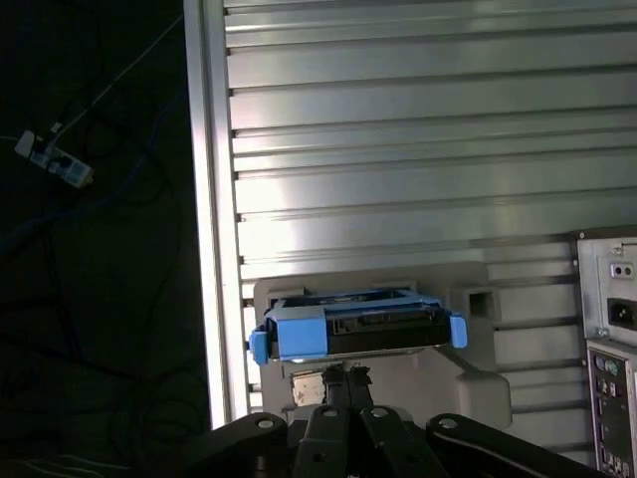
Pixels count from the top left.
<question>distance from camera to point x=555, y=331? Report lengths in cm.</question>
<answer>36.9 cm.</answer>
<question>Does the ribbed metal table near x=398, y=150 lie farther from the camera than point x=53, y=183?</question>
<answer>No.</answer>
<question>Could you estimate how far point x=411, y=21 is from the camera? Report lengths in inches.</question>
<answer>14.7 in.</answer>
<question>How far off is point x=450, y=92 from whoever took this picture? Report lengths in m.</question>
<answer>0.373 m.</answer>
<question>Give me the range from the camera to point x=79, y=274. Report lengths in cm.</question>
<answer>116.2 cm.</answer>
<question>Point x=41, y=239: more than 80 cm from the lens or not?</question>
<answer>Yes.</answer>
